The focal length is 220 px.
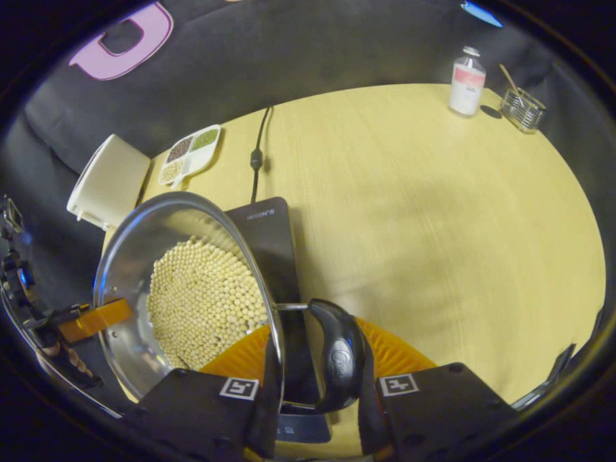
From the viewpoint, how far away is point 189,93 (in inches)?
12.96

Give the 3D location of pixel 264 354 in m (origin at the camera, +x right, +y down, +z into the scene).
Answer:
(-0.023, 0.071, 0.093)

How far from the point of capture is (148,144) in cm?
39.9

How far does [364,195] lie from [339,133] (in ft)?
0.487

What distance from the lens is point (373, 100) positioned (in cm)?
35.9

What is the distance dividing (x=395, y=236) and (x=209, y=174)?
336 millimetres

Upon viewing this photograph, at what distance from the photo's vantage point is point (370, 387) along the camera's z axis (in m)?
0.061

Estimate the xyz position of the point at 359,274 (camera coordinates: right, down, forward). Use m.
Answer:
(0.058, 0.055, 0.235)

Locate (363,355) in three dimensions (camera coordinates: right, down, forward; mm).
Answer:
(27, 70, 88)

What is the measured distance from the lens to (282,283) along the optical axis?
7.52 inches

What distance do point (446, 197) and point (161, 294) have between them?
1.261 ft

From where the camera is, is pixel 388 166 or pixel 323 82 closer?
pixel 388 166

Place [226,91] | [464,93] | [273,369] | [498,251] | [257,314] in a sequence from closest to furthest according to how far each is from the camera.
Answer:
1. [273,369]
2. [257,314]
3. [498,251]
4. [464,93]
5. [226,91]

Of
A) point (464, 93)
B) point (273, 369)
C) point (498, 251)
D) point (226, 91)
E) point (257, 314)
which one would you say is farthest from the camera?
point (226, 91)

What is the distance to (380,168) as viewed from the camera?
0.286 m

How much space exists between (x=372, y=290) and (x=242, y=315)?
0.455 feet

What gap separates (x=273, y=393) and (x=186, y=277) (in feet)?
0.620

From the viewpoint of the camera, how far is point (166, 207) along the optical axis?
0.181m

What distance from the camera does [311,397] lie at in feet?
0.463

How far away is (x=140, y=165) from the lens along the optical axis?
1.248 ft

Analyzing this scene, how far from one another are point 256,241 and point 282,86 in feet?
1.299

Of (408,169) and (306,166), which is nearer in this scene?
(408,169)

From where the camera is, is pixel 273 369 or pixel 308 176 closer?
pixel 273 369
